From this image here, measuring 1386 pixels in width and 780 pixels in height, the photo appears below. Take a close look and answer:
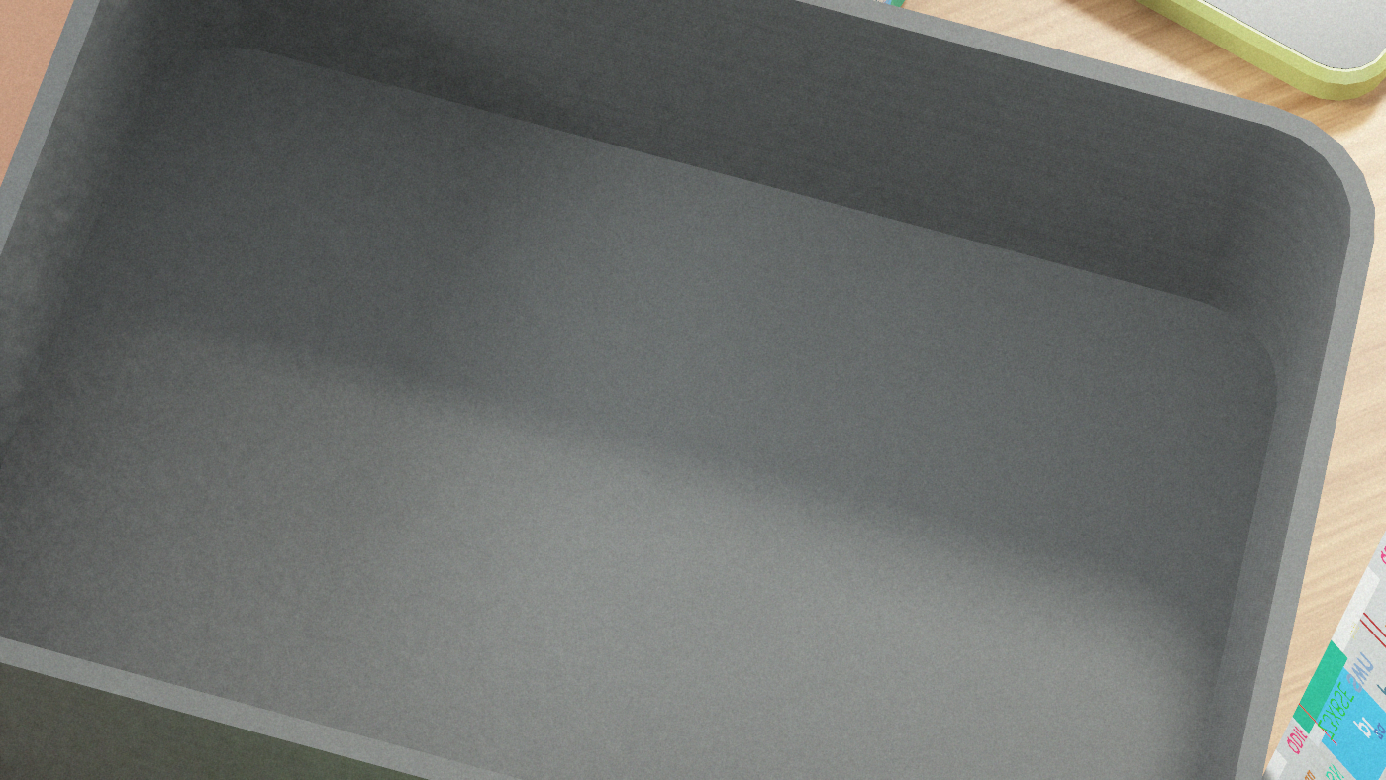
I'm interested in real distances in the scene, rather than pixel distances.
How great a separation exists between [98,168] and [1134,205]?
163 mm

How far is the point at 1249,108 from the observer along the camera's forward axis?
0.681 meters

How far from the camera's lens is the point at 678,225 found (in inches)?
28.51

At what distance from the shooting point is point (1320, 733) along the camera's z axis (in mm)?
609

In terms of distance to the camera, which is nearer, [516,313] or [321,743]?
[321,743]

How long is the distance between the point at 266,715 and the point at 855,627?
113 mm

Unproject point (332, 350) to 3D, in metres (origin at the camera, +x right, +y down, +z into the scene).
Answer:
(-0.057, -0.006, 0.707)

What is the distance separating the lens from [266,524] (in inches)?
27.22

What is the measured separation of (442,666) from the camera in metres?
0.682

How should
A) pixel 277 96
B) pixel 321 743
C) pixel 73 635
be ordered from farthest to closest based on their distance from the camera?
pixel 277 96 → pixel 73 635 → pixel 321 743

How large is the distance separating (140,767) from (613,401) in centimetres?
11.0

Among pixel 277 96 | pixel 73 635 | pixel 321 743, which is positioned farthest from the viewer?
pixel 277 96

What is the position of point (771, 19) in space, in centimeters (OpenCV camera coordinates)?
(1.2, -5.7, 68.8)

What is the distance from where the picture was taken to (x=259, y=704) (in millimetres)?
677

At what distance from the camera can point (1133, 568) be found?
702mm

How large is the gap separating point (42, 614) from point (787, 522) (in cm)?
11.6

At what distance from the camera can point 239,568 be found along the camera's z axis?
687mm

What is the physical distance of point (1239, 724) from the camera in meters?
0.640

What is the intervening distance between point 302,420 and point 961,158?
0.366ft

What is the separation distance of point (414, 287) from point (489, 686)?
7.1cm

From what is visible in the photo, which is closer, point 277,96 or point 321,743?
point 321,743

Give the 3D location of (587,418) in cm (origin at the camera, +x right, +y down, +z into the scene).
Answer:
(-1.7, 0.4, 70.5)
